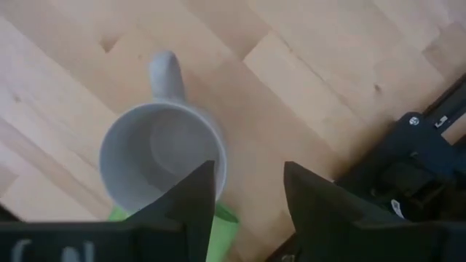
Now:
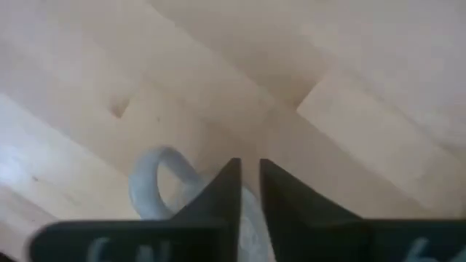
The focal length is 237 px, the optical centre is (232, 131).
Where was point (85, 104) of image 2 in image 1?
[80, 38]
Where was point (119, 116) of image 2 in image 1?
[107, 51]
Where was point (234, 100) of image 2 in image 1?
[199, 48]
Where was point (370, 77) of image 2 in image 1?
[292, 42]
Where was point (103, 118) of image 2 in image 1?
[94, 51]
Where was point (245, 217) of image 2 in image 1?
[197, 138]
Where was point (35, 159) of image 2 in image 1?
[22, 80]
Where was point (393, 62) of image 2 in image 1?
[307, 34]
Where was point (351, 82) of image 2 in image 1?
[280, 44]
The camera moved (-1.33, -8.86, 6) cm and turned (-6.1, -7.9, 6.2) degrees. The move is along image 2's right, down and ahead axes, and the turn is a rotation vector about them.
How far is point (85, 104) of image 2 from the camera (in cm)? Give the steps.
In image 1: (80, 38)
Lens distortion: small
Corrected for the turn = (80, 38) rotated by (6.1, 7.9, -6.2) degrees = (107, 31)
Shift in y = 31 - 104 = -73 px
Pixels from centre = 31 - 131 = -100 px
Depth = (focal length × move down - pixels from centre × move ahead) / shift = (237 × (-8.86) - (-100) × 6) / (-73) = (-2099.82 - (-600)) / (-73) = -1499.82 / (-73) = 20.5 cm
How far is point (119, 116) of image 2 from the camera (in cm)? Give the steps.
In image 1: (107, 51)
Lens distortion: small
Corrected for the turn = (107, 51) rotated by (6.1, 7.9, -6.2) degrees = (133, 40)
Shift in y = 40 - 116 = -76 px
Pixels from centre = 40 - 131 = -91 px
Depth = (focal length × move down - pixels from centre × move ahead) / shift = (237 × (-8.86) - (-91) × 6) / (-76) = (-2099.82 - (-546)) / (-76) = -1553.82 / (-76) = 20.4 cm
